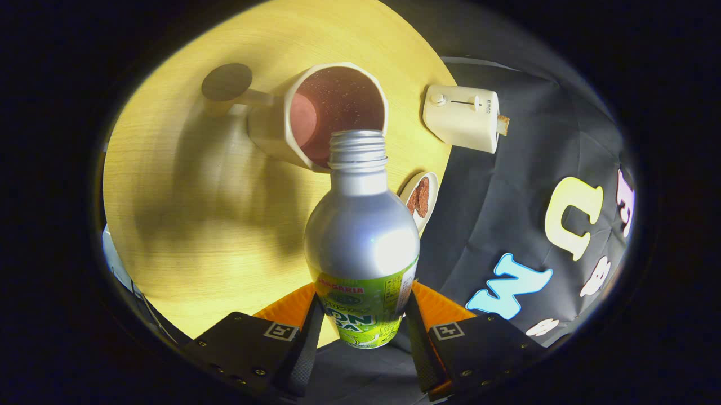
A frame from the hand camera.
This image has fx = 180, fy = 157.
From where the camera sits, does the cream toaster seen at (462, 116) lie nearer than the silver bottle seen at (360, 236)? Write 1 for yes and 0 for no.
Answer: 0
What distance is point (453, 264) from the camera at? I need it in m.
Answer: 0.644 m.
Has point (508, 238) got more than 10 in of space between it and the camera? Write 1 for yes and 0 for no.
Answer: 1
